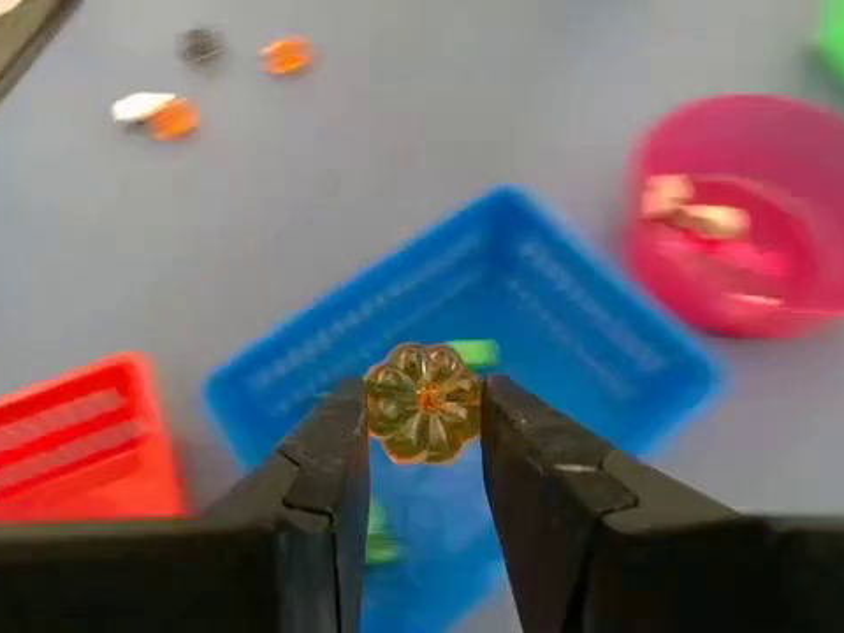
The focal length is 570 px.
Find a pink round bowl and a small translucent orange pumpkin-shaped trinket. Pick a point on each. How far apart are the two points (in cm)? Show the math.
Pink round bowl: pixel (765, 210), depth ≈ 28.6 cm
Small translucent orange pumpkin-shaped trinket: pixel (421, 403), depth ≈ 10.4 cm
Difference in the image plane ≈ 20.6 cm
Depth difference = 28.6 - 10.4 = 18.2 cm
Total distance = sqrt(difference in the image plane^2 + depth difference^2) = sqrt(20.6^2 + 18.2^2) = 27.5 cm
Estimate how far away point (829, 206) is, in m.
0.27
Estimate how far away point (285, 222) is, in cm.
31.1
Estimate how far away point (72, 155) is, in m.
0.35
